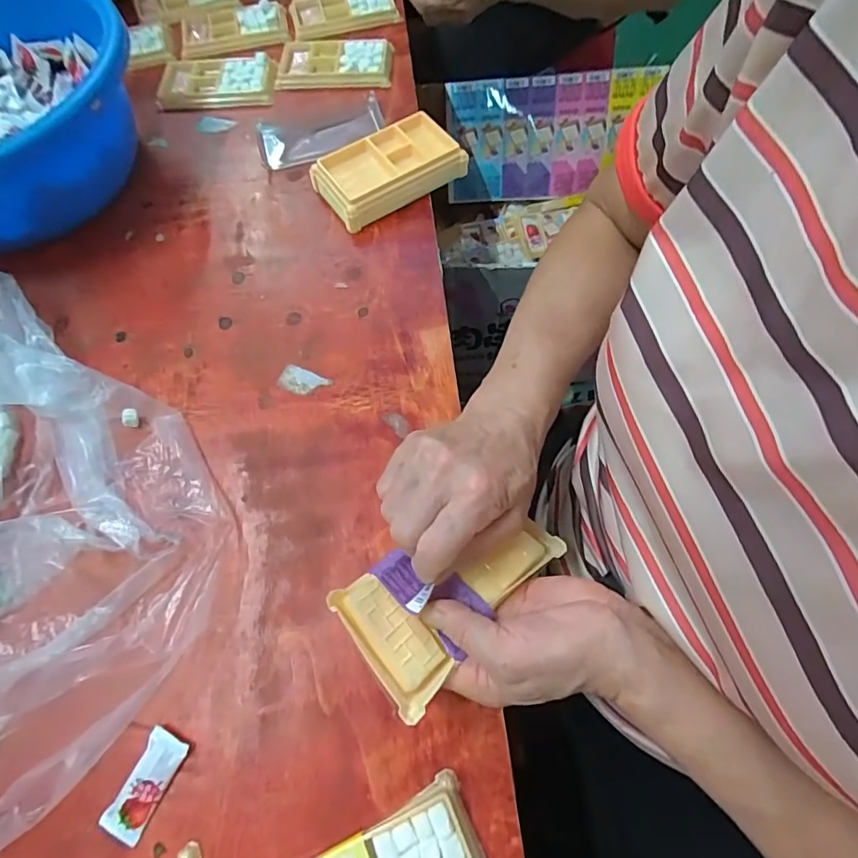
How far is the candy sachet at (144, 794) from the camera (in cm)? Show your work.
Edges: (176, 735), (114, 838)
Actual size ≈ 7.2 cm
Apparent size = √((176 - 114)² + (838 - 735)²) = 120 px
Focal length ≈ 490 px
Distance = focal length × actual size / apparent size = 490 × 7.2 / 120 = 29.4 cm
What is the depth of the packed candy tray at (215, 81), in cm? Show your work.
Edges: (158, 87), (274, 77)
Actual size ≈ 13.8 cm
Apparent size = √((274 - 158)² + (87 - 77)²) = 116 px
Distance = focal length × actual size / apparent size = 490 × 13.8 / 116 = 58.3 cm
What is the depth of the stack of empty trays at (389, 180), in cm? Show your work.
Edges: (325, 202), (451, 137)
Actual size ≈ 14.3 cm
Apparent size = √((451 - 325)² + (202 - 137)²) = 142 px
Distance = focal length × actual size / apparent size = 490 × 14.3 / 142 = 49.3 cm
